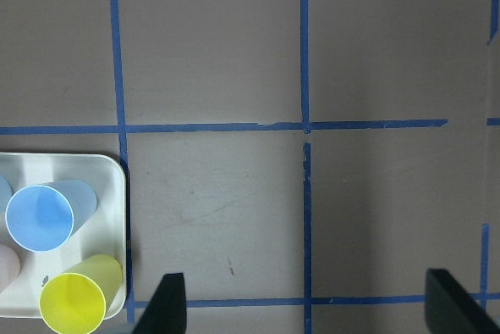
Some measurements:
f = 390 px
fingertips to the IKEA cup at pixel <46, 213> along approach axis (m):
0.314
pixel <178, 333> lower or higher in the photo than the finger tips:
lower
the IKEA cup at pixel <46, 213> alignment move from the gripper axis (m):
left 0.294, down 0.071
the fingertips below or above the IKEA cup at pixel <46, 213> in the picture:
below
